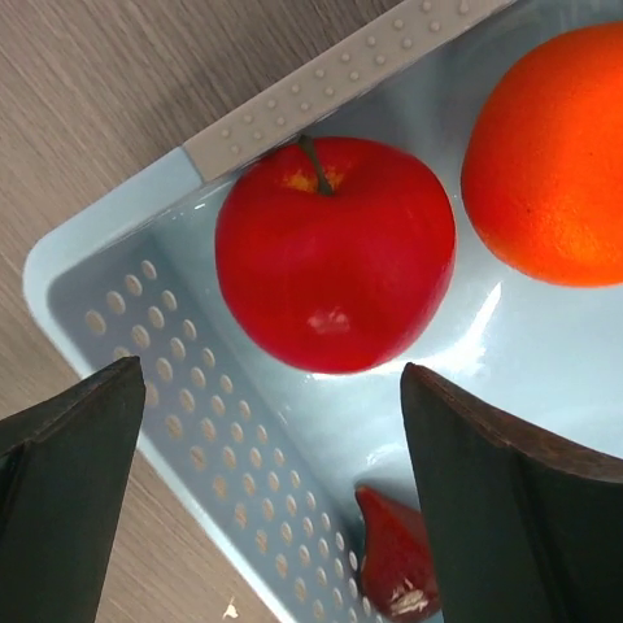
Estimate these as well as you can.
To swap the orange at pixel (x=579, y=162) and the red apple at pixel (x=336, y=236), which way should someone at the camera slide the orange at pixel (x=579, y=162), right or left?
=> left
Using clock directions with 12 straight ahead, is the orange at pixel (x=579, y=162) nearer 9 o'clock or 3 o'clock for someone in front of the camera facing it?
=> 9 o'clock
